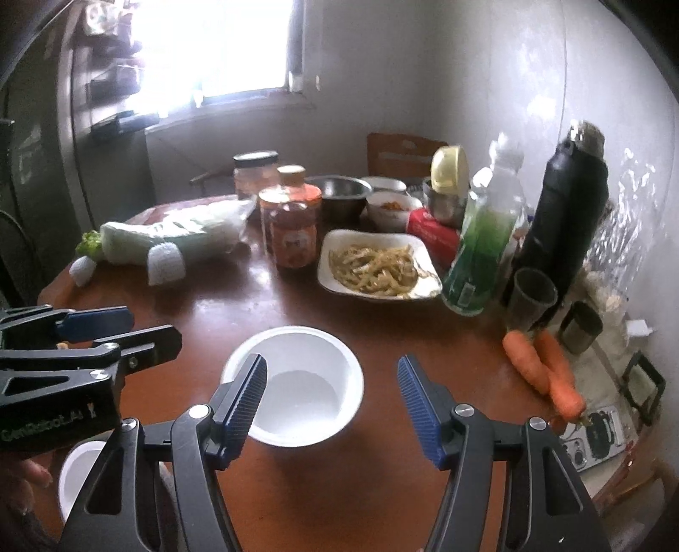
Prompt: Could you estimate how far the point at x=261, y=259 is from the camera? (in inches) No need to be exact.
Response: ~16 in

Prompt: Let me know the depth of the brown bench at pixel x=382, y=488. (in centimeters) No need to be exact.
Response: ~17 cm

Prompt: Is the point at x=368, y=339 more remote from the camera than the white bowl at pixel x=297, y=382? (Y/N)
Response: Y

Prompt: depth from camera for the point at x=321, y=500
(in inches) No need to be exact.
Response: ~6 in

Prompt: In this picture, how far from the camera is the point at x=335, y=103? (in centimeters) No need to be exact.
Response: ~106 cm

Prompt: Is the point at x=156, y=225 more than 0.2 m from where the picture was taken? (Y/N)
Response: Y

